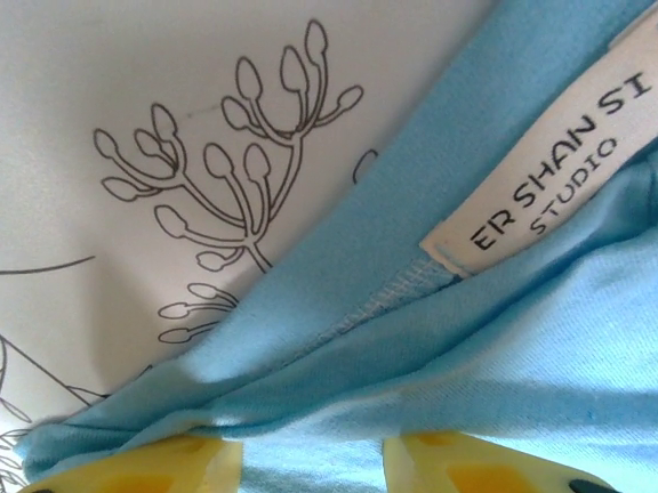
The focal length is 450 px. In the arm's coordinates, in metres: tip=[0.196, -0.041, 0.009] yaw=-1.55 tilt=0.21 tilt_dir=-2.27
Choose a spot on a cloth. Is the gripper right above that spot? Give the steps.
Cloth: at (359, 345)
Where the gripper would land: (309, 437)
Gap right in the picture ≈ 0.008 m
Gap up in the picture ≈ 0.029 m
Picture right, in the arm's axes = (cos(yaw), sin(yaw)) = (cos(-1.55), sin(-1.55)) = (0.021, -1.000)
Picture up, in the arm's axes = (-sin(yaw), cos(yaw)) = (1.000, 0.021)
Move = gap right × picture right + gap up × picture up = 0.008 × (0.021, -1.000) + 0.029 × (1.000, 0.021) = (0.029, -0.007) m
Goal = tip + move = (0.196, -0.041) + (0.029, -0.007) = (0.225, -0.048) m
Length of the move = √(0.029² + (-0.007)²) = 0.030 m
Lined up (within 0.02 m)? 0.030 ≥ 0.02, so no
